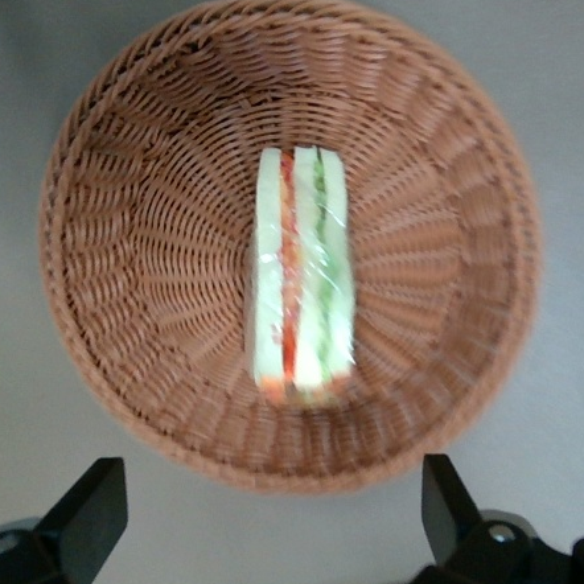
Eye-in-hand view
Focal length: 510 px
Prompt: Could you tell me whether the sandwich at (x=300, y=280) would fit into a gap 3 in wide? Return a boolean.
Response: True

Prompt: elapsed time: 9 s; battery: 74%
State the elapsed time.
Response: 9 s

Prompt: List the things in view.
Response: Wicker basket, wrapped sandwich, black gripper fingers

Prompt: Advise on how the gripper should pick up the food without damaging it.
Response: Grip gently, avoid squashing it

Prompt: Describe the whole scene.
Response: A round woven basket sits on a plain grey surface, seen from above. Inside it lies a wrapped sandwich with white bread and red and green fillings. Two black gripper fingers show at the bottom corners.

